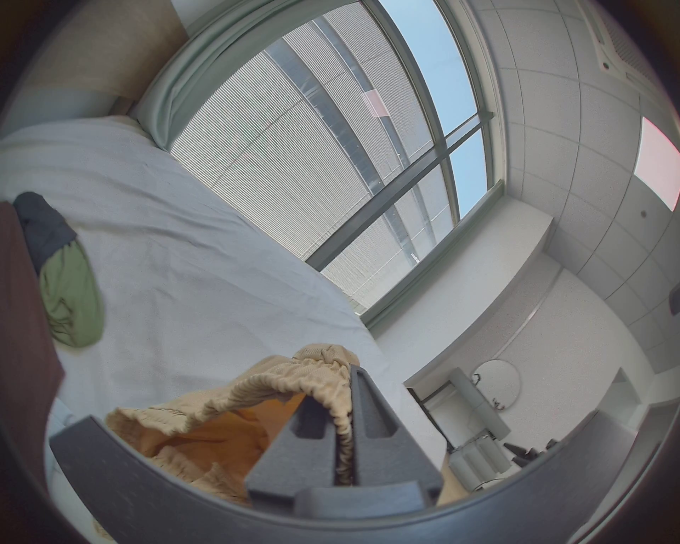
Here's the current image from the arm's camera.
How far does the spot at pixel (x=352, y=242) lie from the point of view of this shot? 1.55 m
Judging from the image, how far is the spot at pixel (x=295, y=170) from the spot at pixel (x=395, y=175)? 0.87 m
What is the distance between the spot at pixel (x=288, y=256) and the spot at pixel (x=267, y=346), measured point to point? 0.78 m
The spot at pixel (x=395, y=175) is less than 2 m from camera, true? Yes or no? yes
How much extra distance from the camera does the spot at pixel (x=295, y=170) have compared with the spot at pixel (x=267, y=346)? 0.67 m
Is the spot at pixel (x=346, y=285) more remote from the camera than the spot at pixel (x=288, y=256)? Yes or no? yes
